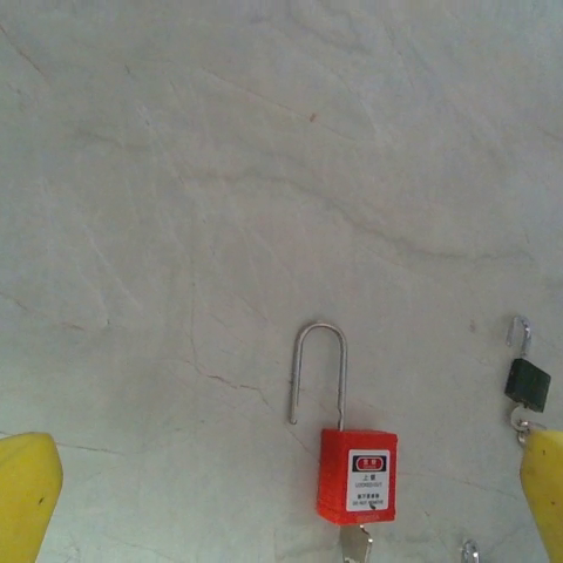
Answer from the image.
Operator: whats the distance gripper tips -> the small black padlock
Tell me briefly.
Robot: Estimated at 29.1 centimeters.
